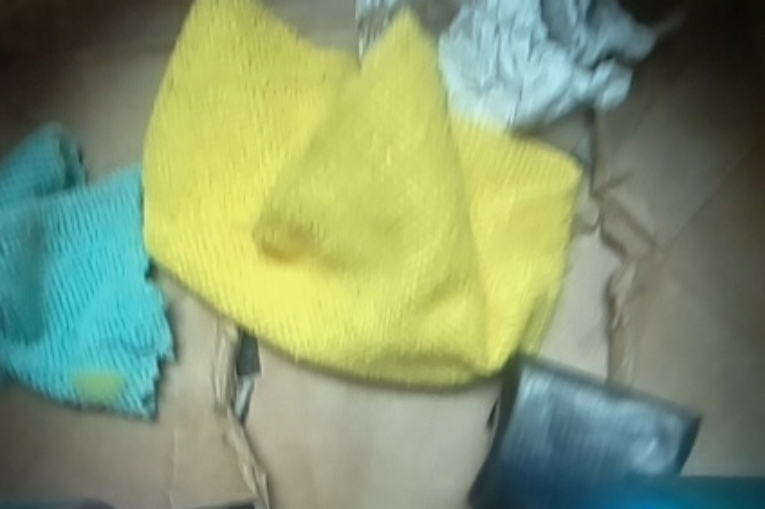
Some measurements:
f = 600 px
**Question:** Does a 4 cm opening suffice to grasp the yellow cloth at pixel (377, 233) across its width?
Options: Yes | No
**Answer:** No

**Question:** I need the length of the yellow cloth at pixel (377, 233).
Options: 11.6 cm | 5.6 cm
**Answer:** 11.6 cm

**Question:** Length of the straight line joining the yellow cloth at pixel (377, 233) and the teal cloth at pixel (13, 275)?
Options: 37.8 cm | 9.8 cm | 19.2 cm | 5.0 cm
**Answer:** 9.8 cm

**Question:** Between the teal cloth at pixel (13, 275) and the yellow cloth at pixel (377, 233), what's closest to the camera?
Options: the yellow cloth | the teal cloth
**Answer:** the yellow cloth

